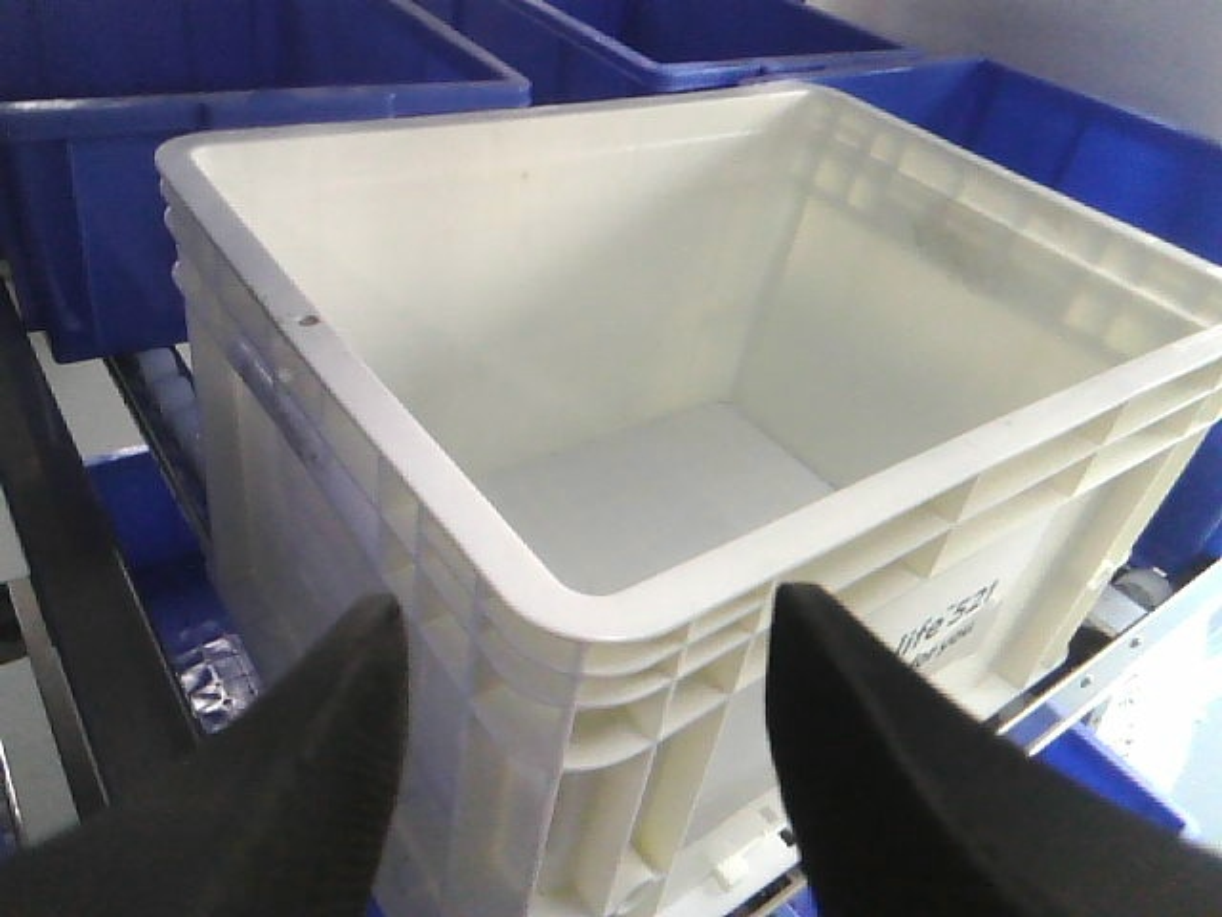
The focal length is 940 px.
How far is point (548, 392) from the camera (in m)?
0.553
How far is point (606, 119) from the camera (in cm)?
47.2
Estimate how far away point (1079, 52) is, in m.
0.822
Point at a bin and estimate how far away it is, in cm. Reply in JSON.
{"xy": [631, 325], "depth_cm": 56.2}
